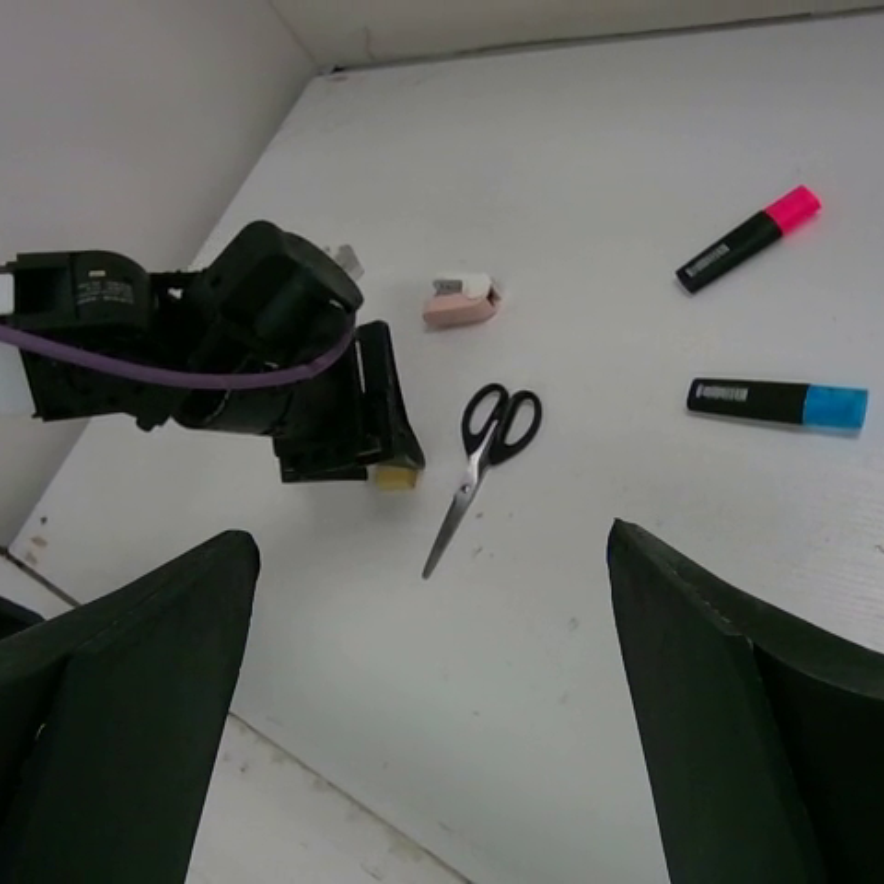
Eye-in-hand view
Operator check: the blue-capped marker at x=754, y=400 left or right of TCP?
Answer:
right
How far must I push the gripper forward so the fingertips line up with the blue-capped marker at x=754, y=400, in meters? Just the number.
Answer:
0.232
